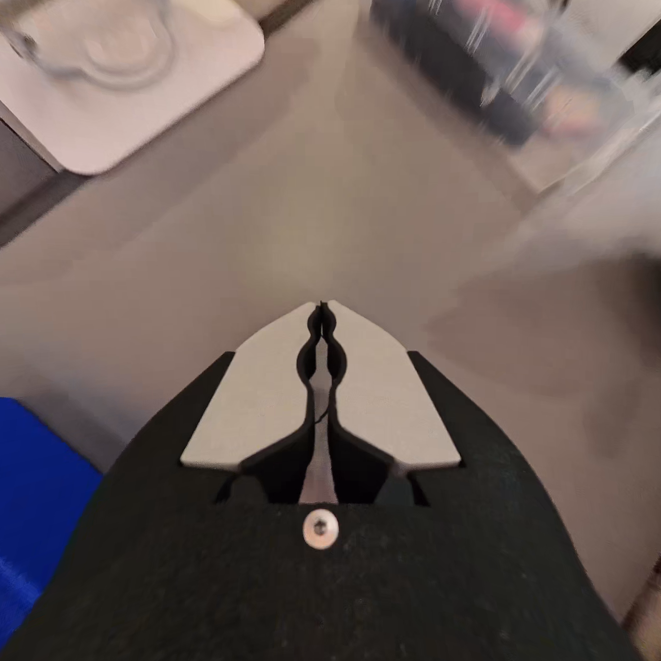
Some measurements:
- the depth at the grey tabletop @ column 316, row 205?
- 10.5 inches
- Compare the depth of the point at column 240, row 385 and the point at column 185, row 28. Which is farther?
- The point at column 185, row 28
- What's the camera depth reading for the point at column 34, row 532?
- 5.5 inches
